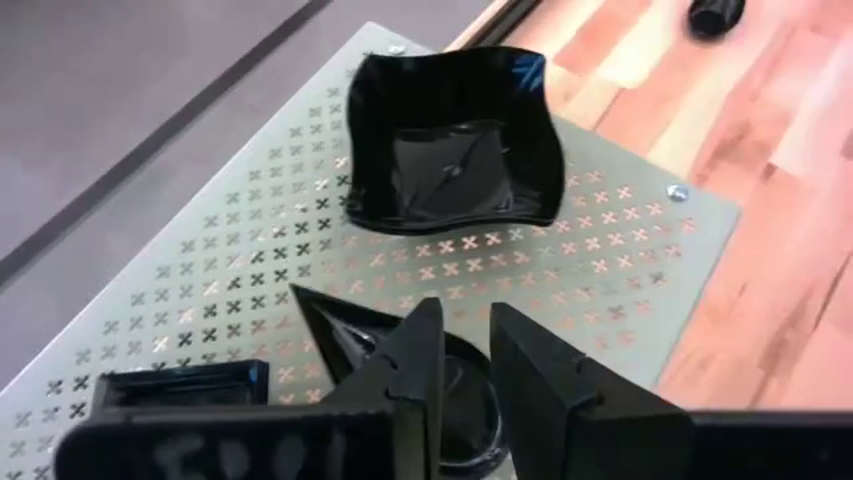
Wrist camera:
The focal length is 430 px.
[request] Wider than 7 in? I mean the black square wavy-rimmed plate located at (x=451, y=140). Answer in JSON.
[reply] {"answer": false}
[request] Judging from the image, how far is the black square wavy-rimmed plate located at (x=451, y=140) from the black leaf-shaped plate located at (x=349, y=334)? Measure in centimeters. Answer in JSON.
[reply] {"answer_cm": 10.9}
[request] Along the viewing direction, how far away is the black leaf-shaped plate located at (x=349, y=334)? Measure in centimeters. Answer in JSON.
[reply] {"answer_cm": 17.2}
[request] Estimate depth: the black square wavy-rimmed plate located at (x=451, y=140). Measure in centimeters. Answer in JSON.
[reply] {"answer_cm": 21.9}
